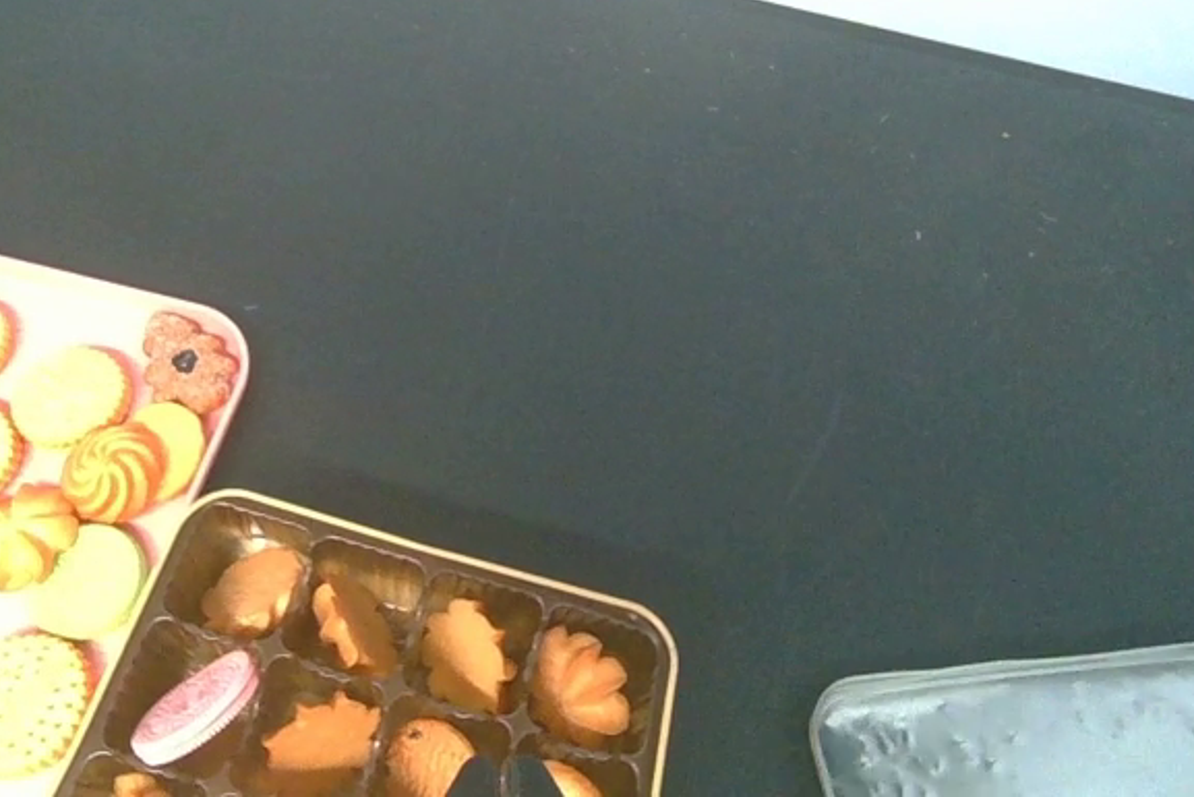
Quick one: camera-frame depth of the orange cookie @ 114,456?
36.2 centimetres or so.
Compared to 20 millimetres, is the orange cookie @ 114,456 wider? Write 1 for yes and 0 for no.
1
